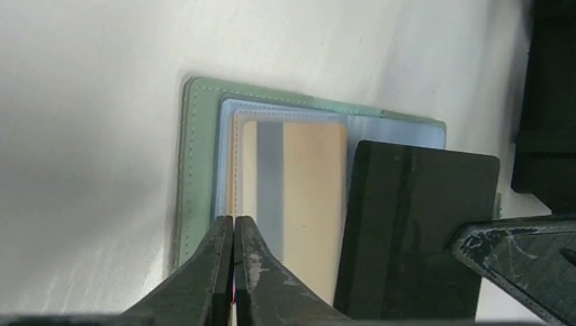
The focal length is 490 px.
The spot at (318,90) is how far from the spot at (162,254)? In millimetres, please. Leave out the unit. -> 94
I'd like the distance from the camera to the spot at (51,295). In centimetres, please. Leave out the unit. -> 13.5
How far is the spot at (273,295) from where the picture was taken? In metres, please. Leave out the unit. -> 0.086
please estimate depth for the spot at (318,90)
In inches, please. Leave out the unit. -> 8.1
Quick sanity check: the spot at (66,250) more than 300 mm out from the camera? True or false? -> False.
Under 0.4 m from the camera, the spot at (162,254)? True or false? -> True.
